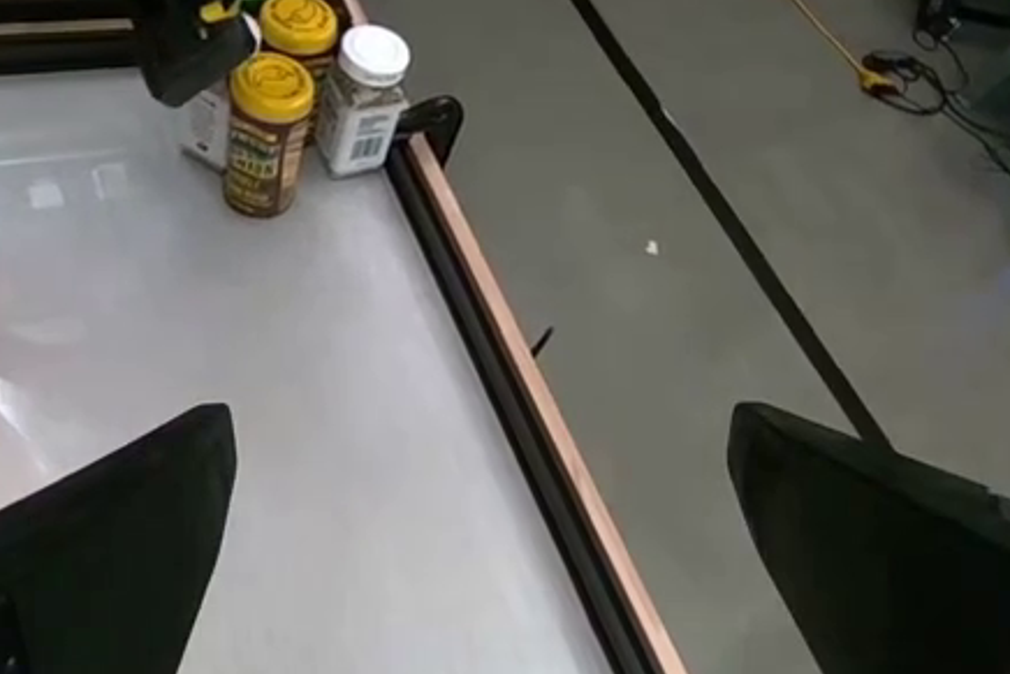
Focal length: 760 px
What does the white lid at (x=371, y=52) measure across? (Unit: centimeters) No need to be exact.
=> 5 cm
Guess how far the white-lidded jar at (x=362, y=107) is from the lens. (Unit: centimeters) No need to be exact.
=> 50 cm
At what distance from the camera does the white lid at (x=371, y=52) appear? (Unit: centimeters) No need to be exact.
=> 49 cm
